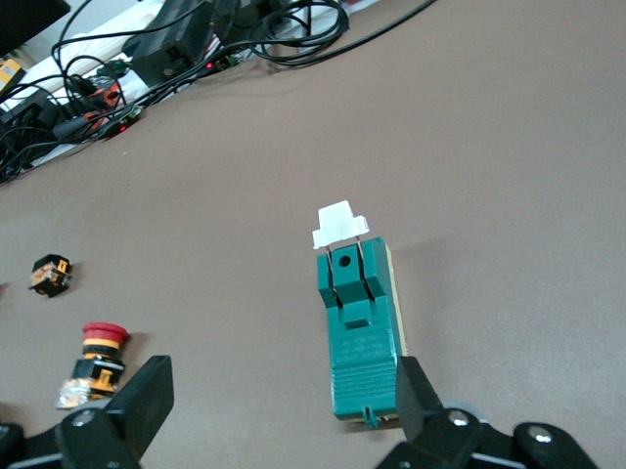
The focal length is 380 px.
- Who is nearer to the camera, pixel (258, 217) or pixel (275, 453)?
= pixel (275, 453)
- Estimate how far from the lens the switch at (359, 326) is. Give it in m.
= 0.236
- Work out how far pixel (107, 244) is from pixel (275, 453). Give it in m.
= 0.354
- Need to know the nearer one: pixel (107, 244) or pixel (234, 328).
= pixel (234, 328)
- Of pixel (241, 447) and pixel (393, 84), which sits deeper in the scene?
= pixel (393, 84)
- What is the Euclidean distance between the switch at (359, 326) and pixel (393, 84), in m?
= 0.280
- Is pixel (323, 231) out past 0.5 m from the camera?
= No.
